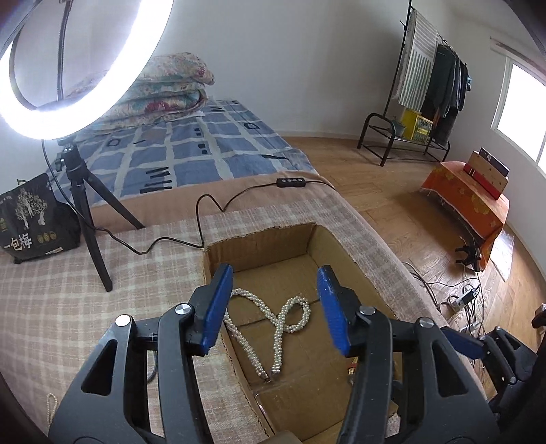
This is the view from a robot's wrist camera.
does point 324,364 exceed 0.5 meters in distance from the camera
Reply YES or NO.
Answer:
NO
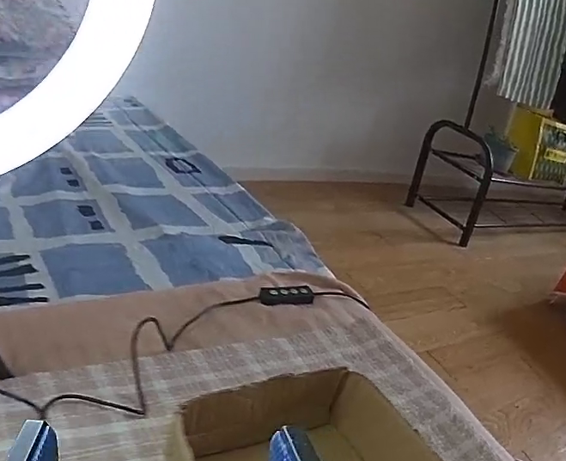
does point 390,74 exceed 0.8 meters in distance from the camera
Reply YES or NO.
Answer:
YES
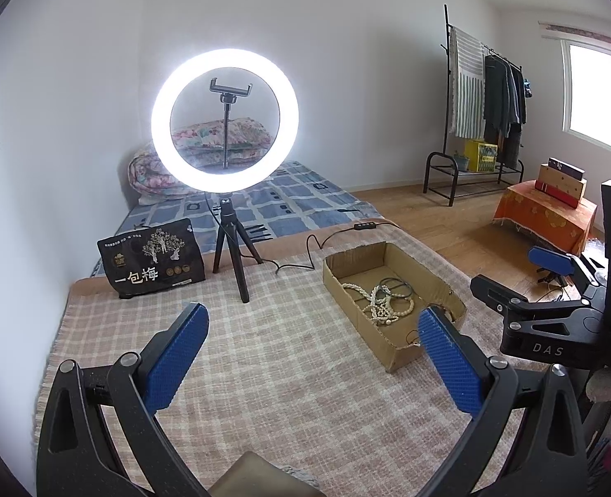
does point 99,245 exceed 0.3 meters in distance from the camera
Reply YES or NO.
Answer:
YES
